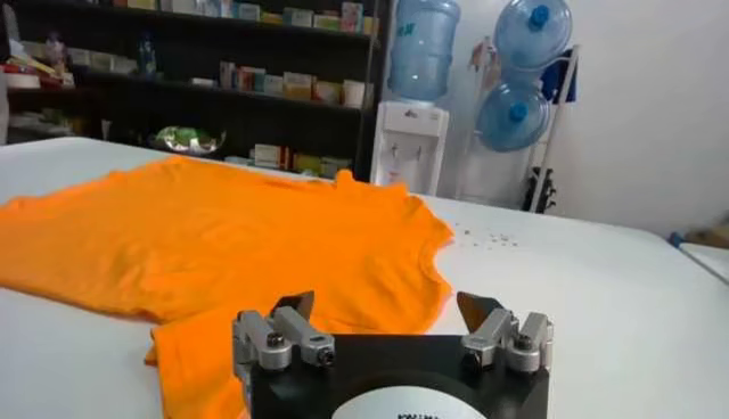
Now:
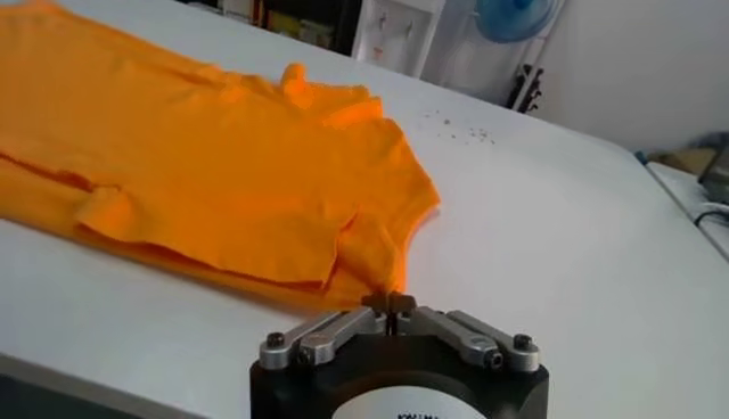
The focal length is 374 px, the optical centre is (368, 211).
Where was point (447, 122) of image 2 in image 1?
[467, 232]
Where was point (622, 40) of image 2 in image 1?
[620, 134]
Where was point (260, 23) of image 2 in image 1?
[286, 166]
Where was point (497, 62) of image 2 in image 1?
[506, 168]
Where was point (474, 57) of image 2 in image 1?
[484, 167]
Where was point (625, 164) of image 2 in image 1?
[659, 250]
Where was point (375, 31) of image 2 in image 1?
[389, 158]
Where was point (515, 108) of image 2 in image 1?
[533, 209]
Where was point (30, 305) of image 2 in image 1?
out of view
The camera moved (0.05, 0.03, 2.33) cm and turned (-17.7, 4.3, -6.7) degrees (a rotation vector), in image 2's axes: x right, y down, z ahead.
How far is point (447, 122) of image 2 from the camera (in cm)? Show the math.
Match in image 1: (467, 232)
Lens distortion: small
Without the rotation = (467, 232) rotated by (17.7, -4.3, 6.7) degrees = (443, 125)
Parallax in x = 443 - 447 = -4 px, too small to triangulate
Depth by eye ≈ 53.7 cm
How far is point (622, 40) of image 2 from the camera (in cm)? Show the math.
Match in image 1: (620, 134)
Lens distortion: small
Without the rotation = (620, 134) rotated by (17.7, -4.3, 6.7) degrees = (619, 41)
Parallax in x = 619 - 622 = -3 px, too small to triangulate
Depth by eye ≈ 167.6 cm
